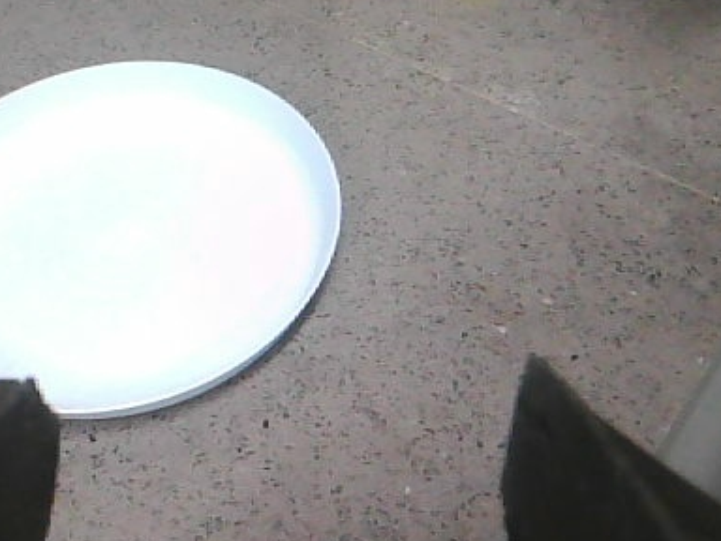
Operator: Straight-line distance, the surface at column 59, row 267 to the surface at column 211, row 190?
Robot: About 2.8 inches.
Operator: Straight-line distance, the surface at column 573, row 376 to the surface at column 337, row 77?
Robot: About 7.4 inches.
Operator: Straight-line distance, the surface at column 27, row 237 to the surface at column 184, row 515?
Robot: About 5.6 inches.
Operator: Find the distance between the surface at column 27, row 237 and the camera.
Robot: About 14.8 inches.
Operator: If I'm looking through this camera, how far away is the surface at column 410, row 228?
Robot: About 15.1 inches.
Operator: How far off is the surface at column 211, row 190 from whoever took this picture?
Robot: About 15.4 inches.
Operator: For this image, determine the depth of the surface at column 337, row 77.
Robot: About 17.4 inches.
